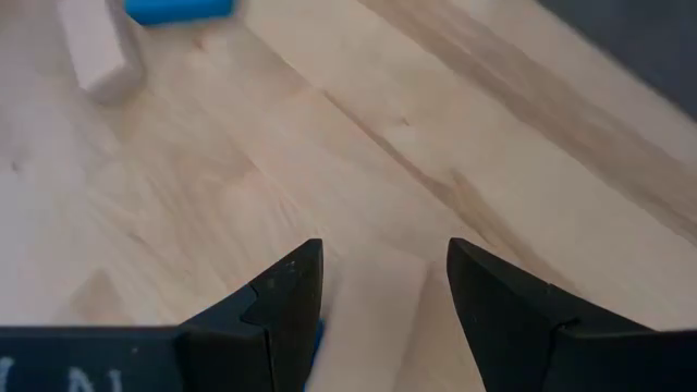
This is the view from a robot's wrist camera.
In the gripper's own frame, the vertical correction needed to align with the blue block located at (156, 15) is 85 millimetres up.
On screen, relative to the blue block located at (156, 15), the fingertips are lower.
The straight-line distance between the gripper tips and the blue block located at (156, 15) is 187 millimetres.
